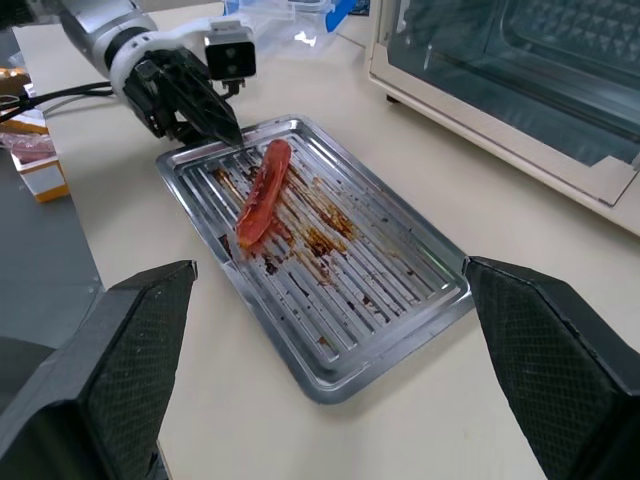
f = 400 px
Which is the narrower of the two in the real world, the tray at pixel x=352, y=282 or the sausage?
the sausage

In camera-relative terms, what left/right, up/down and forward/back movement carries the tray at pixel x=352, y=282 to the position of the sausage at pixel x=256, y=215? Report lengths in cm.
left 6.6 cm, up 4.5 cm, forward 1.9 cm

